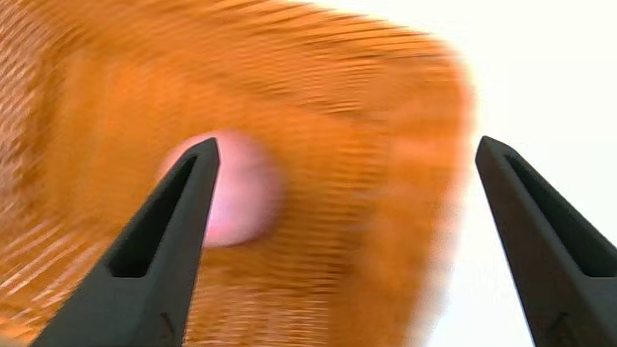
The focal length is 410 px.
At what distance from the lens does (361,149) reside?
27.2 cm

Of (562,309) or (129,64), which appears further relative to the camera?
(129,64)

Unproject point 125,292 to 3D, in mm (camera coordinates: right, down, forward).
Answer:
(-34, 22, 74)

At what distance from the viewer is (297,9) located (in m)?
0.199

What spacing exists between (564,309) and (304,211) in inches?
7.94

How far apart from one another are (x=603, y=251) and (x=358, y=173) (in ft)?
0.622

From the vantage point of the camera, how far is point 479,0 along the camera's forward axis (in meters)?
0.263

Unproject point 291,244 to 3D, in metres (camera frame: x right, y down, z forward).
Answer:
(-0.012, 0.049, 0.279)

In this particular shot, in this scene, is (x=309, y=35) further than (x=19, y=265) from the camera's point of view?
No

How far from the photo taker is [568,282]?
3.23 inches

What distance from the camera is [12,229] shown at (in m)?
0.278

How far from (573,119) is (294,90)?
0.596 feet

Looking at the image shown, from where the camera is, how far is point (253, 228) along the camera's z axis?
0.271m

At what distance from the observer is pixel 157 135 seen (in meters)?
0.286

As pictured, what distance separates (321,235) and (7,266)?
0.203m

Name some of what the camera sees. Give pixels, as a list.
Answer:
- basket [314, 85]

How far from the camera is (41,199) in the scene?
29.2 cm

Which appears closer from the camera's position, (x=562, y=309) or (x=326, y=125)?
(x=562, y=309)
